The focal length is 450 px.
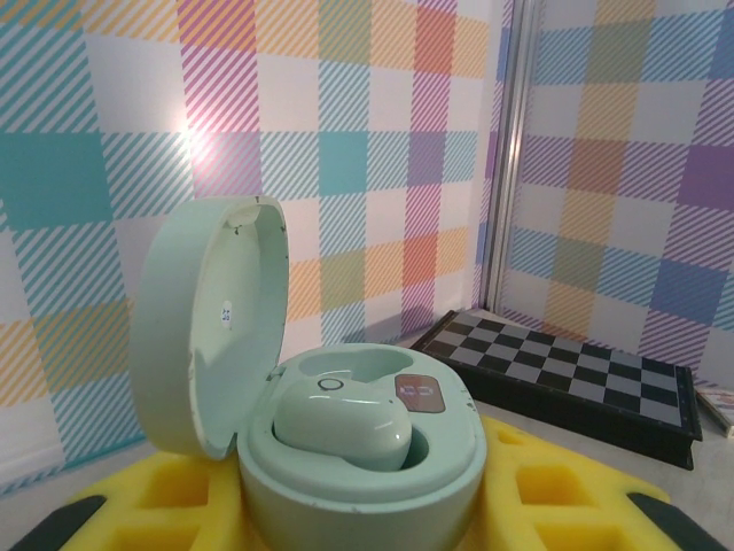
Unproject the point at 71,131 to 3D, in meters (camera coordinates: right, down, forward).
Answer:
(-0.276, -0.139, 0.426)

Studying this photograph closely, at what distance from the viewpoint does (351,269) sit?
0.71 meters

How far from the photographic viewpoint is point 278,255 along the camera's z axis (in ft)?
0.33

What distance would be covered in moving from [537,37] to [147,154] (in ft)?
2.29

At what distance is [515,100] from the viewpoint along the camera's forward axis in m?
0.83

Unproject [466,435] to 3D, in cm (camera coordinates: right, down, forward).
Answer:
(1.6, 2.4, 6.8)

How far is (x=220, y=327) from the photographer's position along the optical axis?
83 millimetres

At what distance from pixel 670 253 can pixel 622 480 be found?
0.79 m

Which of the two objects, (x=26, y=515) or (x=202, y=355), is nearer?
(x=202, y=355)

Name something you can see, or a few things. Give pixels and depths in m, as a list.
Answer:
- charging case [459, 449]: 0.065 m

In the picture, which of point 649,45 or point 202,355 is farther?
point 649,45

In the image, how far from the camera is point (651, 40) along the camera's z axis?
2.207 ft

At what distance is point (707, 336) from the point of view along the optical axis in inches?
27.15

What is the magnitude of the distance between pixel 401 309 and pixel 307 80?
41.4cm

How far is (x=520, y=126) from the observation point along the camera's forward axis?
2.776 feet

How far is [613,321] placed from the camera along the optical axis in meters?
0.80

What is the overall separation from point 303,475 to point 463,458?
22 millimetres

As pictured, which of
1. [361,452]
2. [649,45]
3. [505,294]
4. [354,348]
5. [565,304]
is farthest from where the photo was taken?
[505,294]
